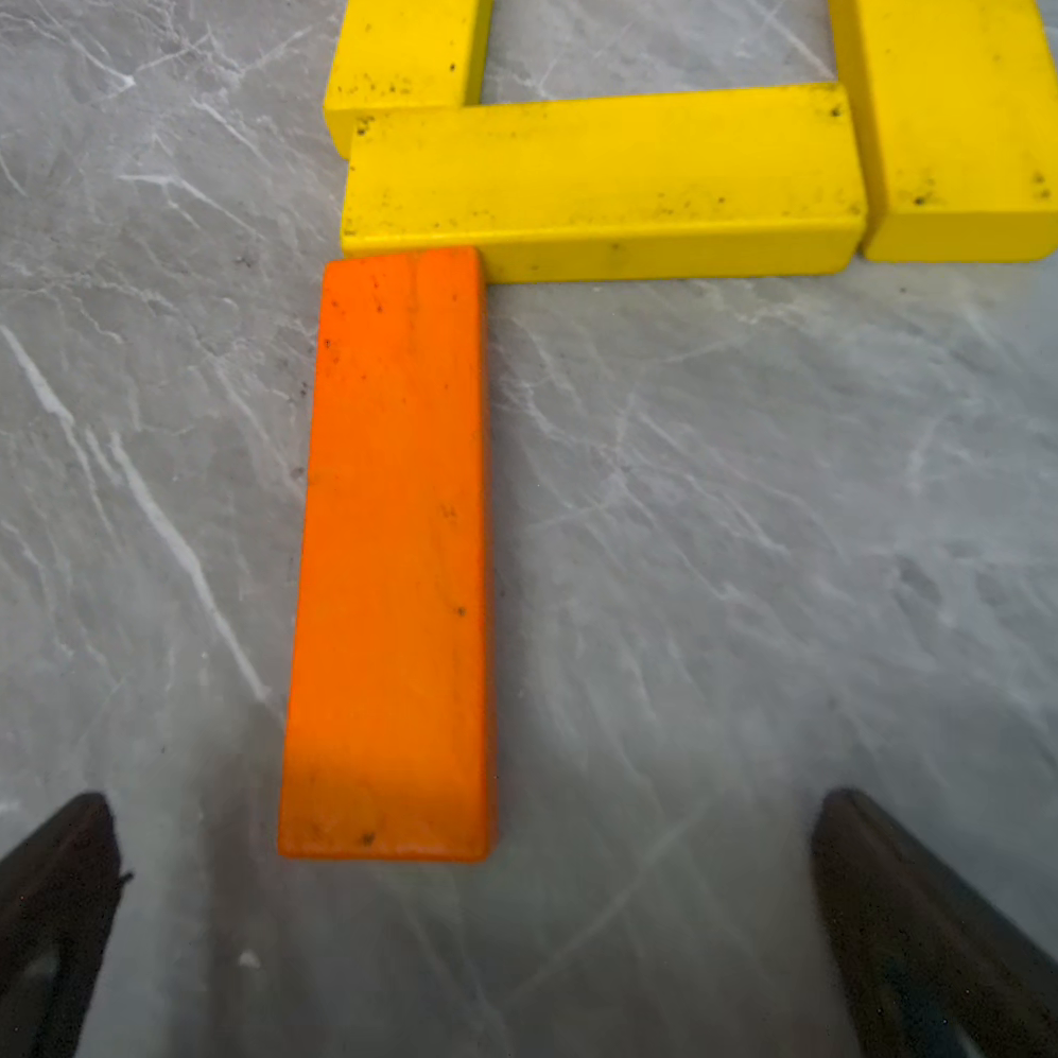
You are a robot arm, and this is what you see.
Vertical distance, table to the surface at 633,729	0.000 metres.
